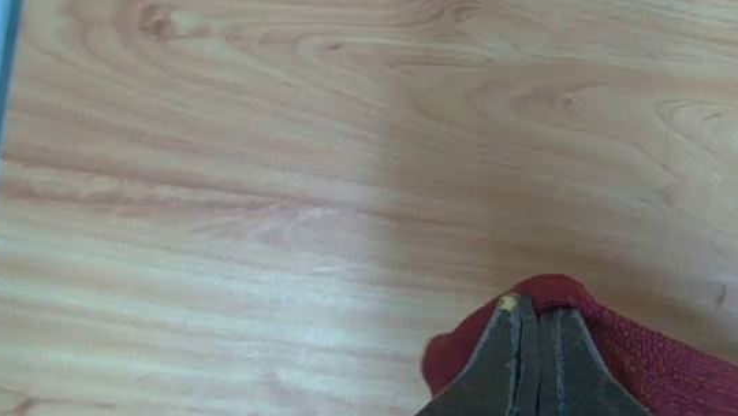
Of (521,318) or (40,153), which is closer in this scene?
(521,318)

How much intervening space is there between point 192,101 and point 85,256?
0.06 metres

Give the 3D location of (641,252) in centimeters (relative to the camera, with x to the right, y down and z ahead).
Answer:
(8.8, 1.4, 27.8)

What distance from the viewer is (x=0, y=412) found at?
29.3cm

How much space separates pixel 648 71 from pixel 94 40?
0.543 ft

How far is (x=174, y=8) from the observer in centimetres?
27.4

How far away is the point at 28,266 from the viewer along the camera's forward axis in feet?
0.94

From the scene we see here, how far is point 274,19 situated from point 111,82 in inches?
1.98

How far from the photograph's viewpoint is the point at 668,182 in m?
0.27

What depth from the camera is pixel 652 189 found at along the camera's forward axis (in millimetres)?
275

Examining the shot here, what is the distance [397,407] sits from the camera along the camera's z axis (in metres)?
0.29

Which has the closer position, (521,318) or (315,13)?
(521,318)

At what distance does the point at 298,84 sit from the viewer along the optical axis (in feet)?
0.90

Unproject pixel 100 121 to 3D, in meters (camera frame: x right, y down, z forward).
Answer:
(-0.077, -0.025, 0.279)

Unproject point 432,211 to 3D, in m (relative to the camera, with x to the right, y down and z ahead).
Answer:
(0.021, 0.001, 0.279)

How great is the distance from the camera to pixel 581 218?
277 mm

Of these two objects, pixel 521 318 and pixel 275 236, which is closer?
pixel 521 318

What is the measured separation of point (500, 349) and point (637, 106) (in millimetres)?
178

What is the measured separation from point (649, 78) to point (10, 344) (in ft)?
0.69

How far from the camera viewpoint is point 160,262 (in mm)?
285
